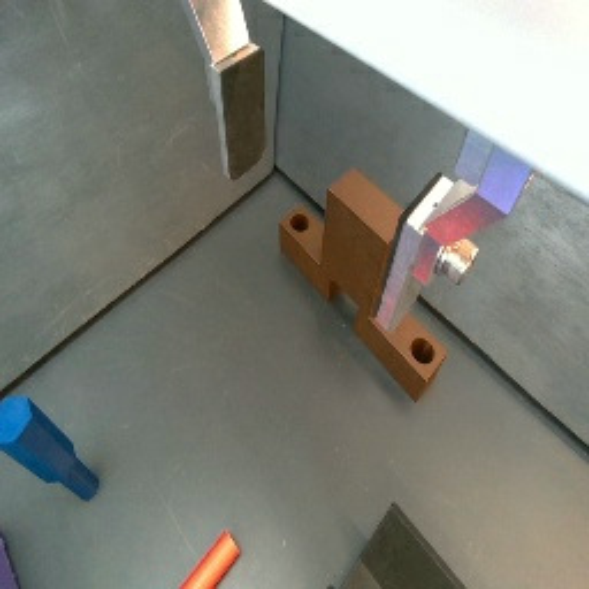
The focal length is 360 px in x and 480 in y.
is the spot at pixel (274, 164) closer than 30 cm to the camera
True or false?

false

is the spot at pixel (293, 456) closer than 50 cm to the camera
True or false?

true

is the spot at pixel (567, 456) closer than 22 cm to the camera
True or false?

false

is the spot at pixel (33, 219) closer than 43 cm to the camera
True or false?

true

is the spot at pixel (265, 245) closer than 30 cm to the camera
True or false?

false

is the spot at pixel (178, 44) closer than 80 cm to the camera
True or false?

true

